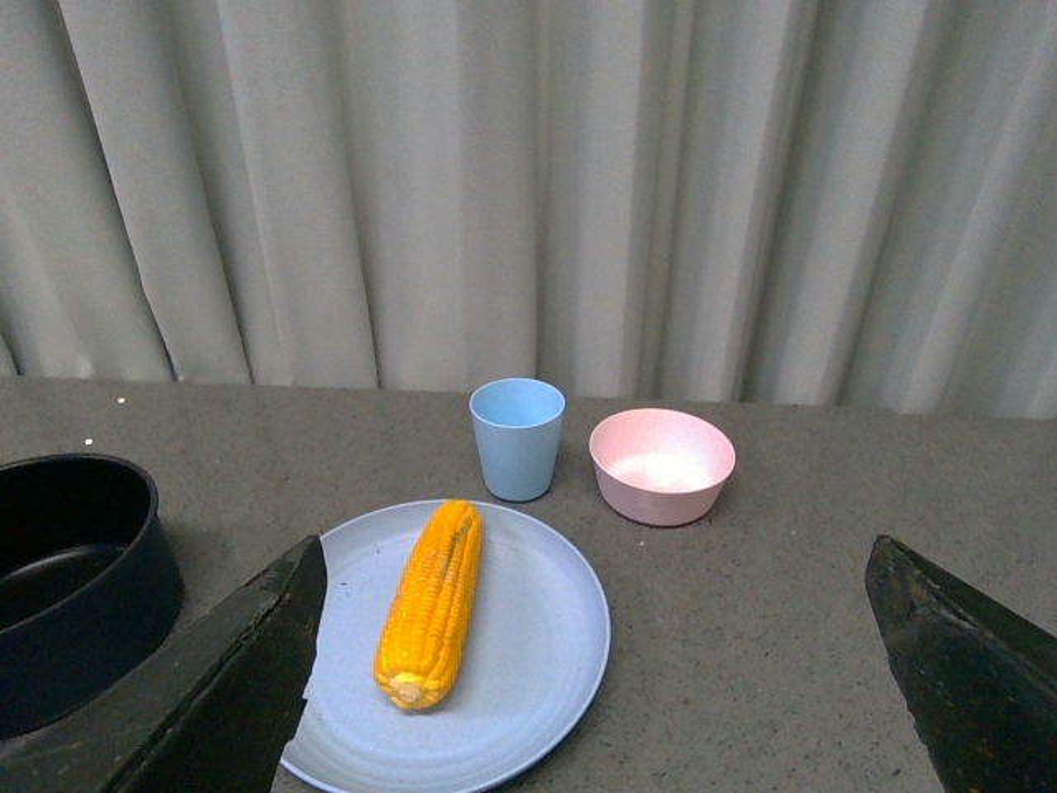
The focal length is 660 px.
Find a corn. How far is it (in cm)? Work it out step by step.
Position in the image: (423, 635)
Edge pixels: (395, 595), (469, 613)
Size in the image = √((469 − 395)² + (613 − 595)²) = 76 px
Actual size ≈ 4.6 cm
Depth = focal length × actual size ÷ size in the image = 660 × 4.6 ÷ 76 = 39.9 cm
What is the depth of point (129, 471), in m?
0.45
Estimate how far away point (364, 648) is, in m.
0.42
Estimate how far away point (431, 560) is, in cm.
42.3
